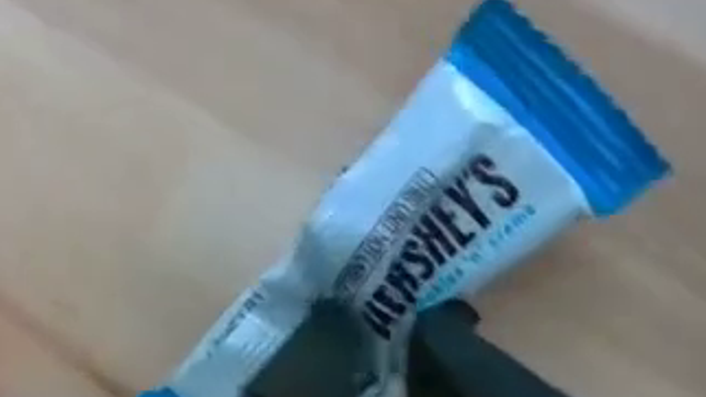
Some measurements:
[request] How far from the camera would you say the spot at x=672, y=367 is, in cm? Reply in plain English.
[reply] The distance between the lens and the spot at x=672, y=367 is 11.0 centimeters.
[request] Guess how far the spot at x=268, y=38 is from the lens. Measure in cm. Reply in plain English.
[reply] Seen from the camera, the spot at x=268, y=38 lies at a depth of 11.5 centimeters.
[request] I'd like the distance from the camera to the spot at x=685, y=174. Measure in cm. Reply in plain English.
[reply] The spot at x=685, y=174 sits 10.8 centimeters from the camera.
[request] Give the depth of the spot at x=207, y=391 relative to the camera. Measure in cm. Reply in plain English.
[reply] Relative to the camera, the spot at x=207, y=391 sits at a depth of 10.4 centimeters.
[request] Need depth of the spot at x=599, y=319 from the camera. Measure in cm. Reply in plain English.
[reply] The camera is separated from the spot at x=599, y=319 by 11.1 centimeters.
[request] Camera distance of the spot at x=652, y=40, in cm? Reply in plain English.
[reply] The distance between the lens and the spot at x=652, y=40 is 10.7 centimeters.
